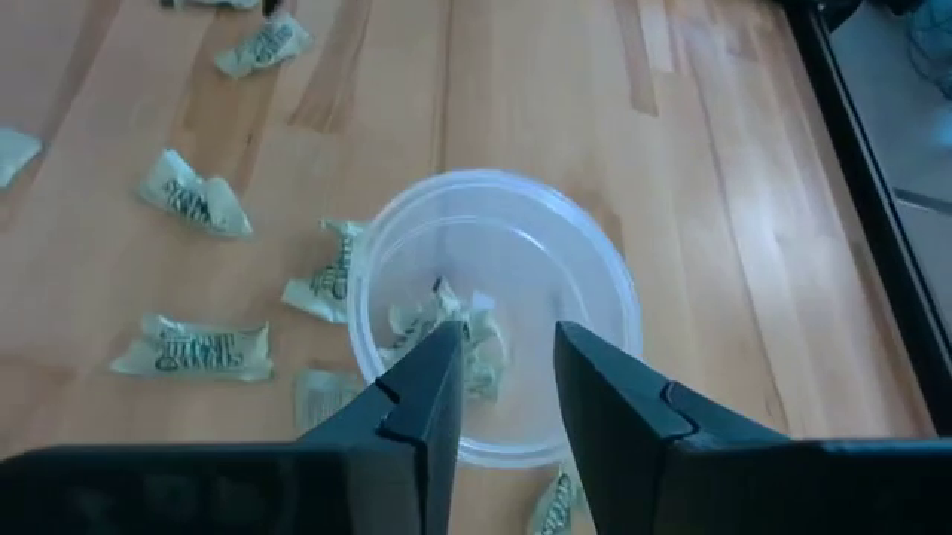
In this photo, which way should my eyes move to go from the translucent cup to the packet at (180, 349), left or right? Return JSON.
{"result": "left"}
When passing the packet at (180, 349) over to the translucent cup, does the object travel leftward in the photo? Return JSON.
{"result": "no"}
